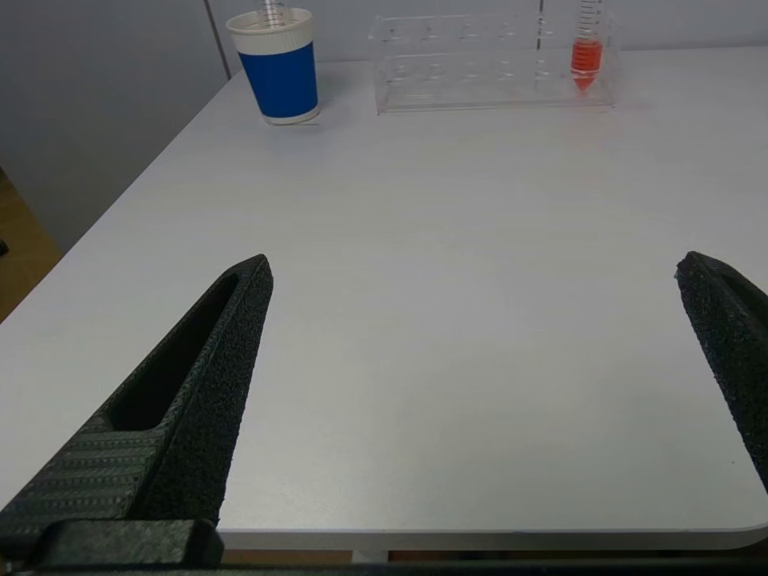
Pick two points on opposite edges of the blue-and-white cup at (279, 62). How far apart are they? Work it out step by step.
Actual size ≈ 6.9 cm
Opposite edges: (247, 76), (313, 49)
Apparent size = √((313 − 247)² + (76 − 49)²) = 71 px
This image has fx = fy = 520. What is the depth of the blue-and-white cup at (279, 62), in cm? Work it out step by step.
Distance from the camera = focal length × actual size ÷ apparent size = 520 × 6.9 ÷ 71 = 50.5 cm
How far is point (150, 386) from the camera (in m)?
0.083
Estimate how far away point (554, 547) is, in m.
0.215
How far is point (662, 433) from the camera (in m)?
0.241
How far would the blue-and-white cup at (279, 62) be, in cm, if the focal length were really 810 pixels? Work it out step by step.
Distance from the camera = focal length × actual size ÷ apparent size = 810 × 6.9 ÷ 71 = 78.7 cm
